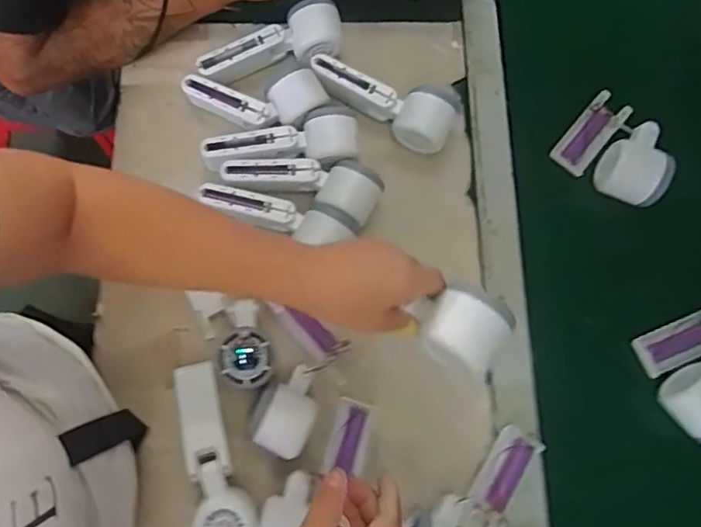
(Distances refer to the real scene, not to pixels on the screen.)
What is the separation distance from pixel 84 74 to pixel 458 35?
440mm

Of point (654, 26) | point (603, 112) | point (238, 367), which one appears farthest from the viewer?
point (654, 26)

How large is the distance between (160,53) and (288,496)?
19.67 inches

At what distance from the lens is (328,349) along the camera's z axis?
1.932 feet

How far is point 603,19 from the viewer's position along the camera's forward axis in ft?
3.31

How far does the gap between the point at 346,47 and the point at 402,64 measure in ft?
0.23

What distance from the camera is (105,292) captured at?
58.0cm

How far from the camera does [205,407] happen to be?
554mm

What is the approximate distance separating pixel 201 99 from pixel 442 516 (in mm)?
479

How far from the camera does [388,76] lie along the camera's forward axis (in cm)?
66.9

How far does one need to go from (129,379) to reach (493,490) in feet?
1.21

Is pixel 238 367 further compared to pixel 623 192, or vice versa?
pixel 623 192

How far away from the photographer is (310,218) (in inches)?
22.99

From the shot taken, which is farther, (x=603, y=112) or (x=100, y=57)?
(x=603, y=112)

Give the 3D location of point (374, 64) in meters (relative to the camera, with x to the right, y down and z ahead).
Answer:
(0.026, -0.236, 0.668)

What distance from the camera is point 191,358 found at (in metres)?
0.59

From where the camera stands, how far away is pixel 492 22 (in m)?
0.68

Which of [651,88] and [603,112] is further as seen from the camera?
[651,88]

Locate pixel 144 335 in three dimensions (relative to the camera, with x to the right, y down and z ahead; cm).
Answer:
(-21.6, 7.5, 58.0)

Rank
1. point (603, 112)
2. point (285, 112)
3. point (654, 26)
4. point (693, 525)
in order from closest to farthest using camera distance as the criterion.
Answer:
point (285, 112) < point (603, 112) < point (693, 525) < point (654, 26)

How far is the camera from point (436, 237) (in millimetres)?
598

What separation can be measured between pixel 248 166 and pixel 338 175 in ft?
0.31

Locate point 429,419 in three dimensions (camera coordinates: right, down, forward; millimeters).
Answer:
(74, 152, 598)
